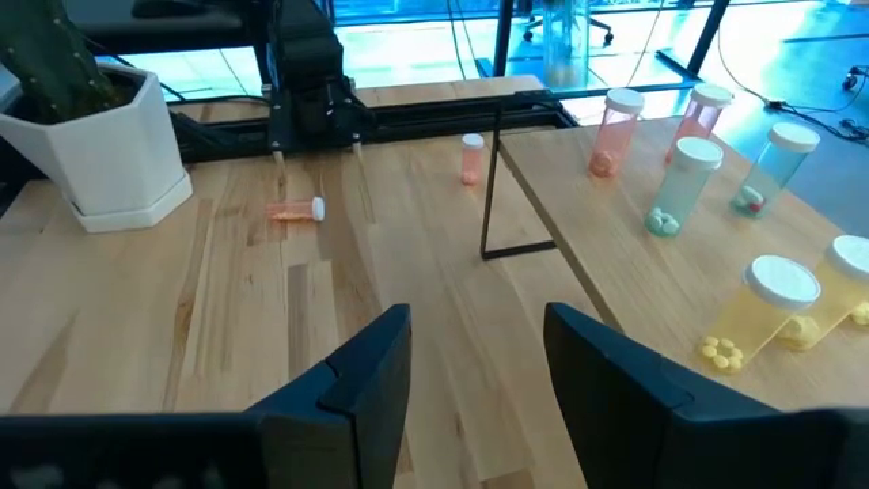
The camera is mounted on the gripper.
**Question:** After a left-right flip of the image, is the pink medicine bottle at (626, 101) to the right or left of the small yellow bottle at (780, 291)?
**Answer:** right

**Question:** To make the small yellow bottle at (780, 291) as far from the camera as the pink medicine bottle at (626, 101), which way would the small yellow bottle at (780, 291) need to move, toward the camera or away from the camera?
**Answer:** away from the camera

**Question:** Sweeping a vertical line from the image's left edge toward its right, would it reach the pink medicine bottle at (626, 101) before the small yellow bottle at (780, 291)?
**Answer:** yes

**Question:** A robot ignoring depth compares the image sizes of the pink medicine bottle at (626, 101) and the small yellow bottle at (780, 291). Would it underestimate or overestimate the true size of the pink medicine bottle at (626, 101) relative to the small yellow bottle at (780, 291)?
**Answer:** underestimate

